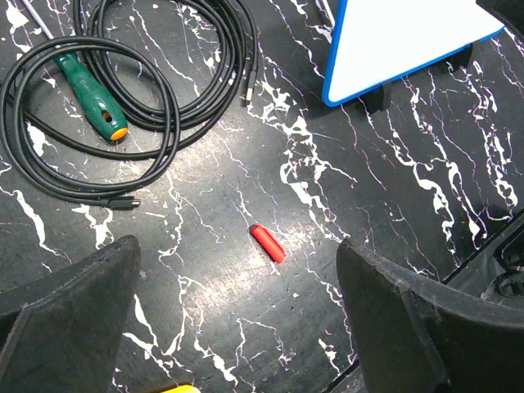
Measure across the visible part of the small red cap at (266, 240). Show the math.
Actual span: about 4.6 cm
Edges: (253, 224), (283, 261)
Span in pixels = sqrt((283 - 253)^2 + (261 - 224)^2) = 48 px
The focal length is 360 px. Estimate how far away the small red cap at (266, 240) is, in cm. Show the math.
Depth = focal length * actual span / span in pixels = 360 * 4.6 / 48 = 34.5 cm
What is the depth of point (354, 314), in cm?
12.4
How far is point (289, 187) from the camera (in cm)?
36.5
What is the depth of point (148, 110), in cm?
32.3
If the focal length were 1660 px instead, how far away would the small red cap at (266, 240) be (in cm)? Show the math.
Depth = focal length * actual span / span in pixels = 1660 * 4.6 / 48 = 159.1 cm
